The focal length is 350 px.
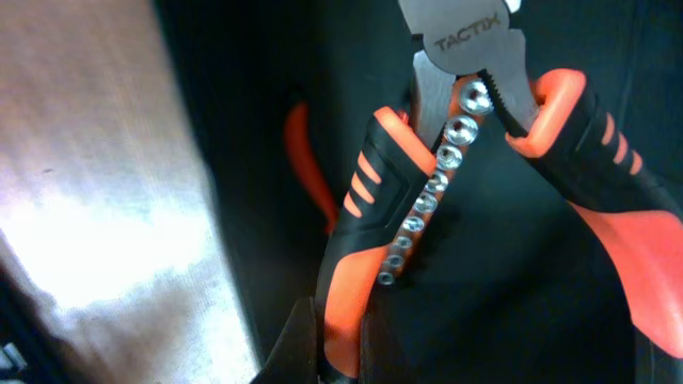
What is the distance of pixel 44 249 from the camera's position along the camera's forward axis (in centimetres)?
24.5

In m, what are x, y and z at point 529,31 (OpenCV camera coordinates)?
(0.089, -0.074, 0.160)

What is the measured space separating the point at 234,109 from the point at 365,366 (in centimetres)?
11.3

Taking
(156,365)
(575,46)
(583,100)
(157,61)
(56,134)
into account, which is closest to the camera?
(583,100)

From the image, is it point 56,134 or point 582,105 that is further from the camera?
point 56,134

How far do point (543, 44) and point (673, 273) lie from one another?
127 mm

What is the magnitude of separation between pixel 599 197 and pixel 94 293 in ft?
1.020

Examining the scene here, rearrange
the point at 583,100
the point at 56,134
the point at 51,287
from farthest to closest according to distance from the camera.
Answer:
the point at 51,287, the point at 56,134, the point at 583,100

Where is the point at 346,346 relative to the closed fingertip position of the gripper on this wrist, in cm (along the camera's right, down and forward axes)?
(0.2, 0.1, -1.5)

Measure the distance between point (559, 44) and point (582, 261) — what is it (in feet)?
0.402

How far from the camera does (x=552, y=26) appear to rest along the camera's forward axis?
0.159m

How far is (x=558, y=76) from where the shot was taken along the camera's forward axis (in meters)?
0.069

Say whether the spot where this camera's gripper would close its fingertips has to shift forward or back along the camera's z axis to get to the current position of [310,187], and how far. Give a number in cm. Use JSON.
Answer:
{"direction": "forward", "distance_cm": 9.4}

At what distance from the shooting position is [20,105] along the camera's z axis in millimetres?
204

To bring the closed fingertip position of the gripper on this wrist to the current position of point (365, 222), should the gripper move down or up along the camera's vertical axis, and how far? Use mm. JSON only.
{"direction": "up", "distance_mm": 28}

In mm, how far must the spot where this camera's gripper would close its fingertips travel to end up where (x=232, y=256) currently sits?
55

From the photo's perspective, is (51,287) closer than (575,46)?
No

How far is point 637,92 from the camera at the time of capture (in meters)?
0.160

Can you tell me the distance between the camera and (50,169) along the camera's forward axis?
0.718 feet

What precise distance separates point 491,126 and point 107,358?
33.9 centimetres

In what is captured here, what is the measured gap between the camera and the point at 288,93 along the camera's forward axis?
0.584ft

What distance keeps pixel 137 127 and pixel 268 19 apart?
0.102 meters

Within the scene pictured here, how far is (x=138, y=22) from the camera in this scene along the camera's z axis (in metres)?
0.179

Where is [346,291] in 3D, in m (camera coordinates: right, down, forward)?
(0.002, 0.023, 0.079)

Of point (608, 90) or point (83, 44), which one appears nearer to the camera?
point (608, 90)

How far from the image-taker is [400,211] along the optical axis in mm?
75

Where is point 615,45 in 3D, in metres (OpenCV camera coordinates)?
(0.128, -0.067, 0.158)
